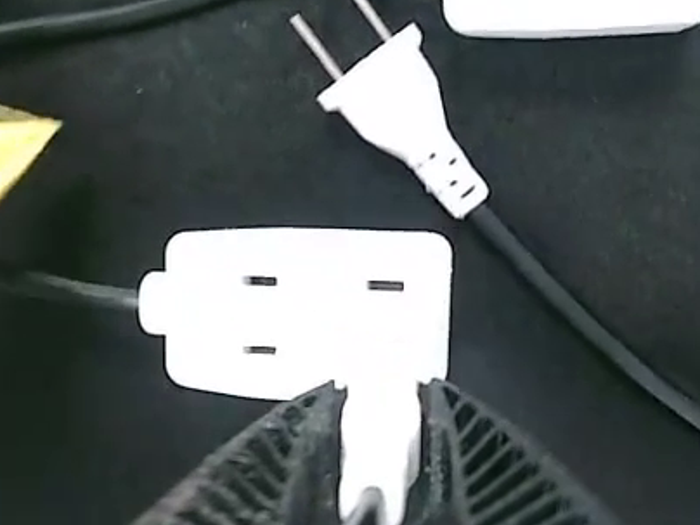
Q: So which is further, pixel column 255, row 480 or the white outlet block at column 300, row 311?
A: The white outlet block at column 300, row 311
Q: Given 300 millimetres, is the loose two-prong plug at column 387, row 103 nearer the camera than that? Reply YES or NO.
A: YES
Q: Please report the distance between the lens and the white plug at column 380, row 458.
A: Approximately 121 millimetres
Q: How far away from the viewer does pixel column 437, row 125 sit?
A: Approximately 167 millimetres
Q: Check whether the distance from the camera to pixel column 326, row 179 is below 280 millimetres. Reply YES or NO.
A: YES
Q: Pixel column 52, row 210: less than 300 millimetres from camera? Reply YES or NO.
A: YES
Q: Is pixel column 586, row 32 or is pixel column 503, row 451 the farther one from the camera?
A: Pixel column 586, row 32
